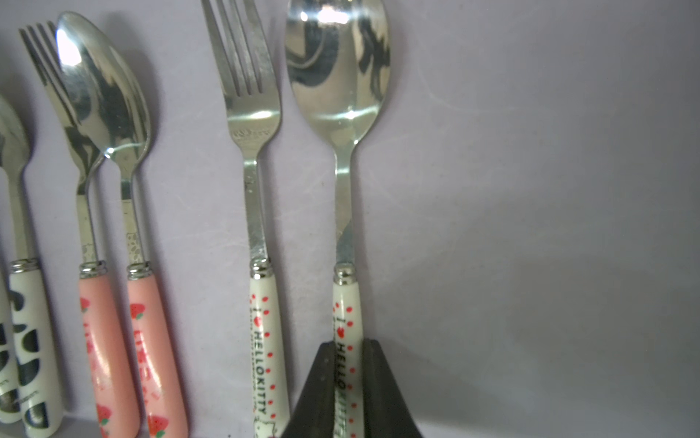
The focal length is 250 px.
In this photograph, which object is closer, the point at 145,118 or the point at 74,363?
the point at 145,118

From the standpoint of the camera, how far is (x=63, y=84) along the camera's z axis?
0.104 m

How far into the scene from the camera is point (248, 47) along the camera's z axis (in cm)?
9.1

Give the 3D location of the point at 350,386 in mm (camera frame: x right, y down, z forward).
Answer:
(0, 59, 94)

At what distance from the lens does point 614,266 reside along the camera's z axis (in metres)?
0.082

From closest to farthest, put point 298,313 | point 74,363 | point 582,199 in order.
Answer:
1. point 582,199
2. point 298,313
3. point 74,363

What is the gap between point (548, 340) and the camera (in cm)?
8.9

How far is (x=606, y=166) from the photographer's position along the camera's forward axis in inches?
3.13

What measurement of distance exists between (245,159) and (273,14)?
0.169ft

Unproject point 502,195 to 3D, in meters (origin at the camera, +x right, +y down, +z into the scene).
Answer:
(0.053, -0.008, 0.086)

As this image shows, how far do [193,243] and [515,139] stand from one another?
0.133 m

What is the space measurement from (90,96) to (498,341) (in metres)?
0.185

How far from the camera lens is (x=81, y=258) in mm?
122

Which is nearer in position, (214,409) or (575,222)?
(575,222)

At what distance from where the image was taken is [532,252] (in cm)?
8.6

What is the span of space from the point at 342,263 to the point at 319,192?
27mm

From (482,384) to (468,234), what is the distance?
0.178ft

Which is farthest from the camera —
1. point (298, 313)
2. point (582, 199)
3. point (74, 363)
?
point (74, 363)

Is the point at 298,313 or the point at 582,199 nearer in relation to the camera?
the point at 582,199

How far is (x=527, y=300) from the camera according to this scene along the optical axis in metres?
0.088

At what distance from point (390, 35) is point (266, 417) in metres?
0.138

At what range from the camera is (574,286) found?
0.279 ft

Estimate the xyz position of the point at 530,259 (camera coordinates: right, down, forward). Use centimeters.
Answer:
(6.3, 1.3, 8.7)
